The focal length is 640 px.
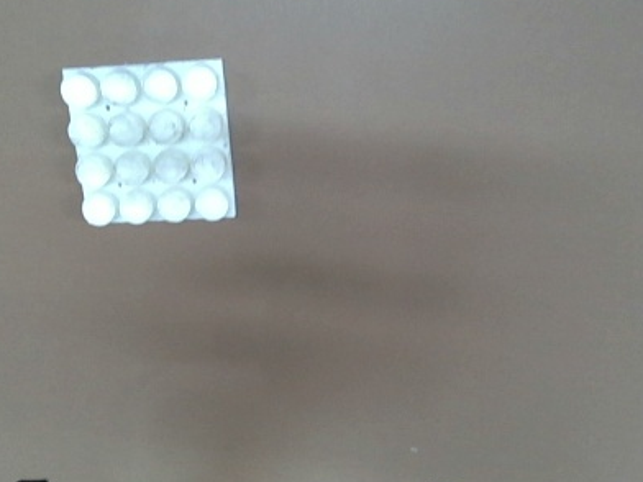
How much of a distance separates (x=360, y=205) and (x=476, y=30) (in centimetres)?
16.1

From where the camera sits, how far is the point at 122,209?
1.702 ft

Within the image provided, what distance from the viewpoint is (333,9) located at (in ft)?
1.599

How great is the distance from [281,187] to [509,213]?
19.1cm

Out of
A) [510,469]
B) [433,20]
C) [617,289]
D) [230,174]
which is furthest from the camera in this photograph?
[510,469]

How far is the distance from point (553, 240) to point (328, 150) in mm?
204

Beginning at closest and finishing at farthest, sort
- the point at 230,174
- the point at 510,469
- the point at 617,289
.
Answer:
the point at 230,174 → the point at 617,289 → the point at 510,469

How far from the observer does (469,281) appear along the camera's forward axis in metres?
0.557

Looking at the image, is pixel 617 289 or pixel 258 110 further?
pixel 617 289

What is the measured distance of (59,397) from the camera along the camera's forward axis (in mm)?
601

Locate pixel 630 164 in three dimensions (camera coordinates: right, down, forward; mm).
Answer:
(247, -61, 524)

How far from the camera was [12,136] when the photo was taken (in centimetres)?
52.1

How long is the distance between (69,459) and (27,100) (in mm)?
358

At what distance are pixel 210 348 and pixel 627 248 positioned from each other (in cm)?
37.3

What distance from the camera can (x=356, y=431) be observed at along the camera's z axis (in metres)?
0.608

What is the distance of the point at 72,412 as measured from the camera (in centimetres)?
60.6

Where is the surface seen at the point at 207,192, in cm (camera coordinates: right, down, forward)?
(-9.4, -4.0, 52.0)

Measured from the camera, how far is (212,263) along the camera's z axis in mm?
556

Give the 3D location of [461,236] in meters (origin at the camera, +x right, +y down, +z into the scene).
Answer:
(0.118, -0.003, 0.545)

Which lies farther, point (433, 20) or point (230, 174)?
point (230, 174)

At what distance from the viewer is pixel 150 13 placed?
1.605ft

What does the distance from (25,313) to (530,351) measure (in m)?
0.465
